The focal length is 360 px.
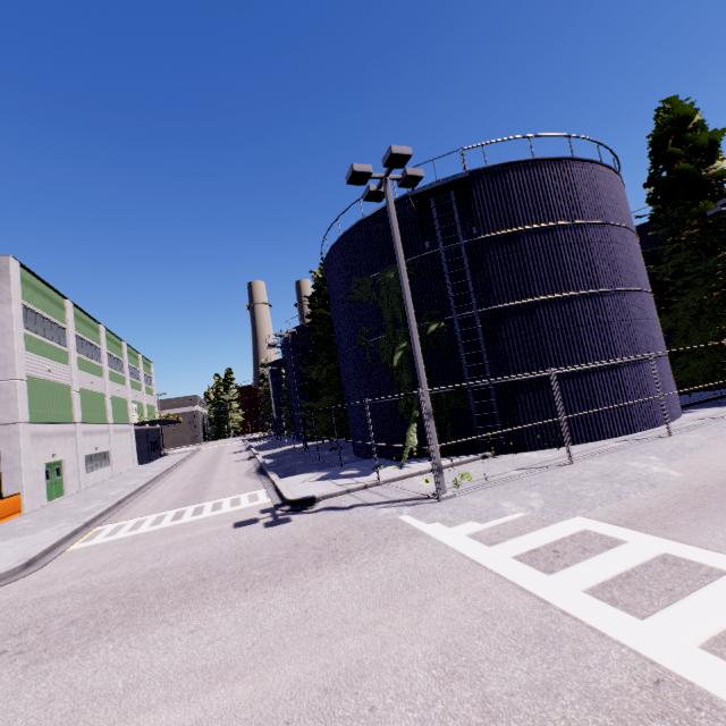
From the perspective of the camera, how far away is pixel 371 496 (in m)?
11.8

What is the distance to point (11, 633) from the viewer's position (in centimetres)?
672

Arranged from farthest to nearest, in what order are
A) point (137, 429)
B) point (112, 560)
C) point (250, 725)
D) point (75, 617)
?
1. point (137, 429)
2. point (112, 560)
3. point (75, 617)
4. point (250, 725)

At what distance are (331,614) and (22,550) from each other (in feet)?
40.1

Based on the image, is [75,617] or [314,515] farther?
[314,515]

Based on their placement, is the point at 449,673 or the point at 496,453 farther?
the point at 496,453

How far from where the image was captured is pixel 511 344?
15.0m

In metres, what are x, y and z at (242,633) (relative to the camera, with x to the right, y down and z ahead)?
(-1.83, 4.10, 5.50)

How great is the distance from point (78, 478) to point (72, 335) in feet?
36.8

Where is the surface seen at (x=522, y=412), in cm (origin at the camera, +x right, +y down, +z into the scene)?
(648, 201, 1477)

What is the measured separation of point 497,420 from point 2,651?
14.6 metres

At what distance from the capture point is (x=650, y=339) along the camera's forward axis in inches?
643

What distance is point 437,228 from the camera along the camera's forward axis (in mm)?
15859

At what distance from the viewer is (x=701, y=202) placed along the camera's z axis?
64.2 feet

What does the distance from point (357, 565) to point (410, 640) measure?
258 cm

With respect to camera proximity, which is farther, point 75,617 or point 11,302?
point 11,302

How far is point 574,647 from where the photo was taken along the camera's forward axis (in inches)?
163

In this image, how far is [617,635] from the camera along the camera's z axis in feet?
13.8

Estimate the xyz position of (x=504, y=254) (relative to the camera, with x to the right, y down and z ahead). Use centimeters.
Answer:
(600, -460, 1541)

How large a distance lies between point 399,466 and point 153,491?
15.7 meters

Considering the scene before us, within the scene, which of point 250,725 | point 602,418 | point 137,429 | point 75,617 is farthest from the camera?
point 137,429

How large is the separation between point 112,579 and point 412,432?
34.9ft

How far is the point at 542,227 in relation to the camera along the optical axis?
15453 mm
